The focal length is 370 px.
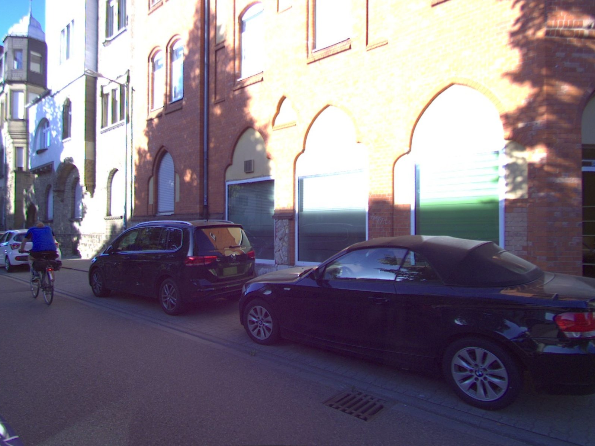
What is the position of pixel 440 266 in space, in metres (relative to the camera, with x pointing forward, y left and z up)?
(3.51, -1.31, -0.39)

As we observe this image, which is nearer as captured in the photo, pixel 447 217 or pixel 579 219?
pixel 579 219

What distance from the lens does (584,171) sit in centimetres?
620

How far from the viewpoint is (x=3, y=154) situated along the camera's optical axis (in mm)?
27807

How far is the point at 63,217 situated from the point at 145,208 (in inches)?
357

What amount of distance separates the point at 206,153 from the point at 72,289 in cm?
528

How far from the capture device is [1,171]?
27922mm

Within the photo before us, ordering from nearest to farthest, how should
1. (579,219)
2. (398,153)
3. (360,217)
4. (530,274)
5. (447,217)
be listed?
(530,274), (579,219), (447,217), (398,153), (360,217)

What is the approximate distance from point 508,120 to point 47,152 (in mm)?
21841

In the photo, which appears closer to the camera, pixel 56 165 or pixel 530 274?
pixel 530 274

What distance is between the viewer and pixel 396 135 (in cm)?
773

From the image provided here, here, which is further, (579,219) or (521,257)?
(579,219)

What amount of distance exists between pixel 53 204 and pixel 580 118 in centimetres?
2298

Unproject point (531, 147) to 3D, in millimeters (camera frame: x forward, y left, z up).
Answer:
(6284, -3802, 1199)

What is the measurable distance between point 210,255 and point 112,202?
11853mm

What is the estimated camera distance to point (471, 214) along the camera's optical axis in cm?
2489

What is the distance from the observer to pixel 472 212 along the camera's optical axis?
981 inches

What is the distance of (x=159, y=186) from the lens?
43.2 feet

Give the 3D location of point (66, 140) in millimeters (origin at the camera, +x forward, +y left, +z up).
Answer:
(18305, 11832, 4104)

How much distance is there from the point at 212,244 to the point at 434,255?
402cm

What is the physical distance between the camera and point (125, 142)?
14.5m

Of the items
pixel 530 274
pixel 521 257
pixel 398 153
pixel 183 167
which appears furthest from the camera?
pixel 183 167

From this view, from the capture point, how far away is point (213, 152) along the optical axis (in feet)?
37.1
